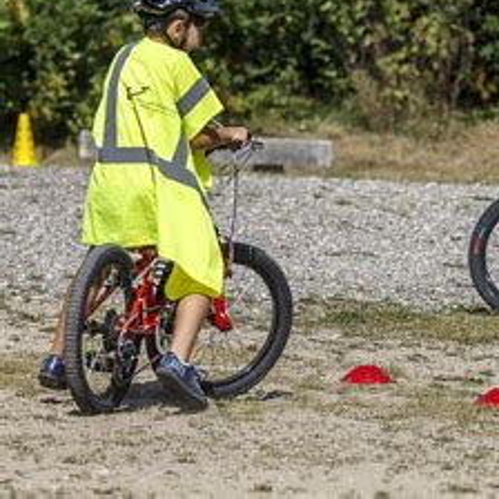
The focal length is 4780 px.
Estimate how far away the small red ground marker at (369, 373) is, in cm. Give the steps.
Opposite edges: (341, 379), (391, 378)
Physical size across the view ~ 19.0 cm
Apparent size = sqrt((391 - 341)**2 + (379 - 378)**2) = 50 px
Distance from the camera = focal length * physical size / apparent size = 4780 * 19.0 / 50 = 1816.4 cm
